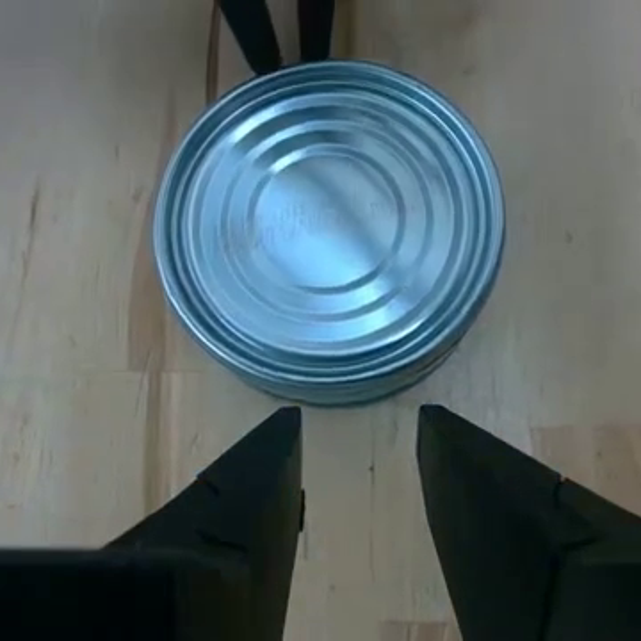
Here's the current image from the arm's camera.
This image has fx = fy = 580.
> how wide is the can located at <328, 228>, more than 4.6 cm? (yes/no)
Yes.
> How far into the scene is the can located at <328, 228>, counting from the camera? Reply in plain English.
Looking through the camera, the can located at <328, 228> is about 0.133 m away.
